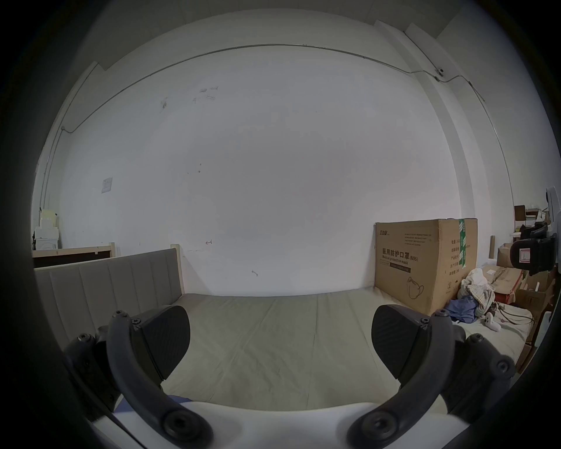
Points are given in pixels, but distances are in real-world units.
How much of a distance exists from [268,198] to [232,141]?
55.8 cm

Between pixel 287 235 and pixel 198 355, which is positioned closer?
pixel 198 355

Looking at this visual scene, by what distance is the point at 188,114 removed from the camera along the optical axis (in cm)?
115.9

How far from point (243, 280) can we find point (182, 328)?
3.717ft

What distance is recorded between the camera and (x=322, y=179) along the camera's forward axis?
3.817ft

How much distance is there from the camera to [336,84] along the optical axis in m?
1.187

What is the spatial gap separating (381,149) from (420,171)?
0.490 metres

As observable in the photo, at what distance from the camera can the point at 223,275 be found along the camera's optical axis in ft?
3.709

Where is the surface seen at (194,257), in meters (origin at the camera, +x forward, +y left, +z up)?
(1.130, 0.655, -0.246)

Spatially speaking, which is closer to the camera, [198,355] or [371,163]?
[198,355]

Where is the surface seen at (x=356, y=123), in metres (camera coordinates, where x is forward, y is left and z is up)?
(1.175, -0.655, 0.883)

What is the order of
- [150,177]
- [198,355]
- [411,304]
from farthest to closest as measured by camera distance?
[150,177]
[411,304]
[198,355]

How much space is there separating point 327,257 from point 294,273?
269 millimetres

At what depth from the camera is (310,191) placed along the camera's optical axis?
3.807 ft

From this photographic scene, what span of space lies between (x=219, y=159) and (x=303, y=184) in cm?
66.4

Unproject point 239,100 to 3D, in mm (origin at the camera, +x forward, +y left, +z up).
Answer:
(1170, 366, 1102)

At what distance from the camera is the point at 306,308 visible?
889mm

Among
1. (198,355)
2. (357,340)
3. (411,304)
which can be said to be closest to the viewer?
(198,355)

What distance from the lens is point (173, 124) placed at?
3.786 feet

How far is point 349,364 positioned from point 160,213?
1535 millimetres

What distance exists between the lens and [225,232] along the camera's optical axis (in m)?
1.143

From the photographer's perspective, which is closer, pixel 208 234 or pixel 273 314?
pixel 273 314

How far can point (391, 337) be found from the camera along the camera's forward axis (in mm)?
59
